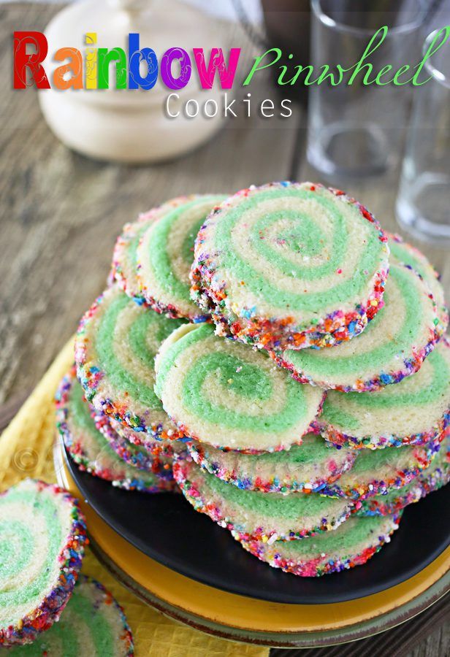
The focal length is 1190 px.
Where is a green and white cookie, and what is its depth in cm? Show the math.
Pixel: (290, 266)
Endpoints: (192, 267), (386, 266)
Span in the image = sqrt((386 - 192)**2 + (267 - 266)**2) = 194 px
True span ~ 6.3 cm
Depth = focal length * true span / span in the image = 1190 * 6.3 / 194 = 38.6 cm
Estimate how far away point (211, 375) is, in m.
0.392
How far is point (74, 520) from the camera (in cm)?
41.1
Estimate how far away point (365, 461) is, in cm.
40.3
